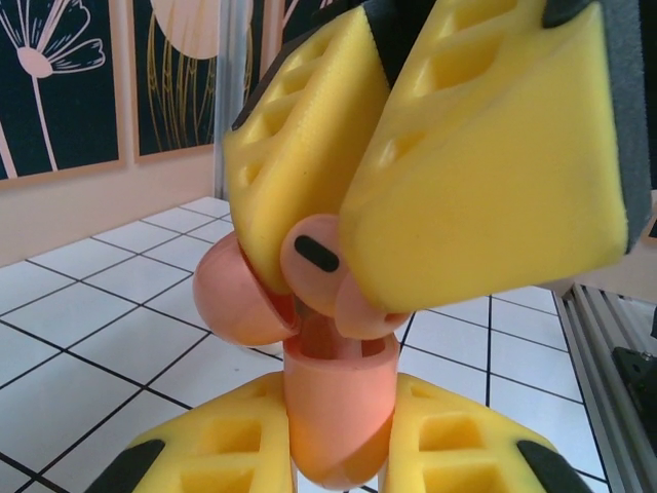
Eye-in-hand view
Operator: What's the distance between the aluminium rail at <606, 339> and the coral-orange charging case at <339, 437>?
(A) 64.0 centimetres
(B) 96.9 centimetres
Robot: A
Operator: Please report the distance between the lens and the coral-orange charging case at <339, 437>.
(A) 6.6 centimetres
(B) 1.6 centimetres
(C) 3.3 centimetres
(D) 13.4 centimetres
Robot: A
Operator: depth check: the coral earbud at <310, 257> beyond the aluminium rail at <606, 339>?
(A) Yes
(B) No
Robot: B
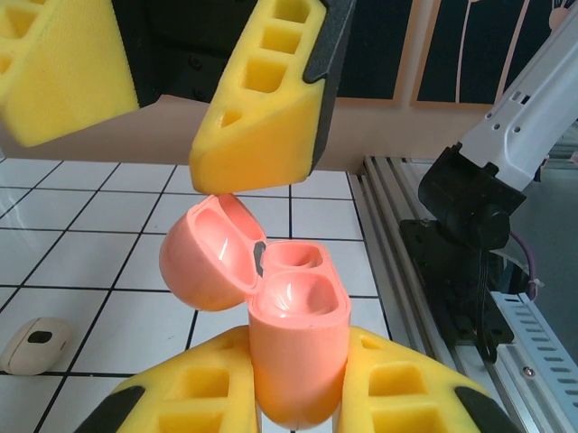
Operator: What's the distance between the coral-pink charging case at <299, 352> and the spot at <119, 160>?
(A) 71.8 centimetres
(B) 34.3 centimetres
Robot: A
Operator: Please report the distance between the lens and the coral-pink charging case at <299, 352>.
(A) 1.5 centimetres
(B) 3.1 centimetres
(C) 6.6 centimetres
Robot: C
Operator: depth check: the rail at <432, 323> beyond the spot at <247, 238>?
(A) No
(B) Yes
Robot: B
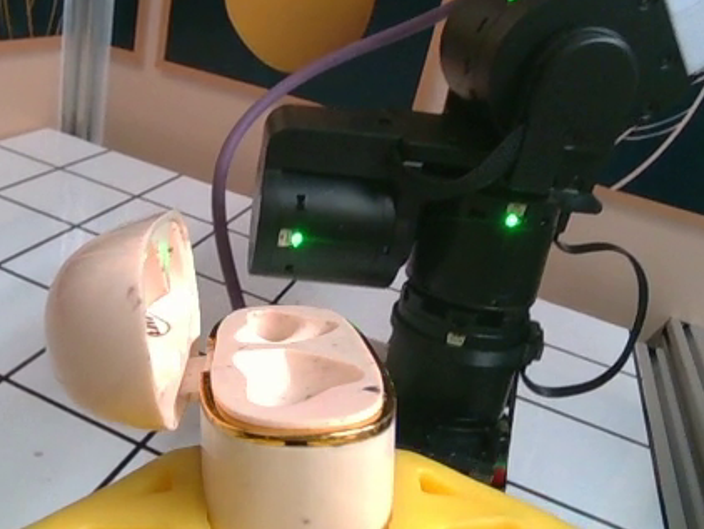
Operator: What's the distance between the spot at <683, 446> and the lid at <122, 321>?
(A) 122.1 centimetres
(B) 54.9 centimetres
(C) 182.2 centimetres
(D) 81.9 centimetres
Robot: B
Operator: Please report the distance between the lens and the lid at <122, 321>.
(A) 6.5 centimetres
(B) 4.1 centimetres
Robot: A
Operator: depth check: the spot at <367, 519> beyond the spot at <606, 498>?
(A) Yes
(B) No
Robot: B
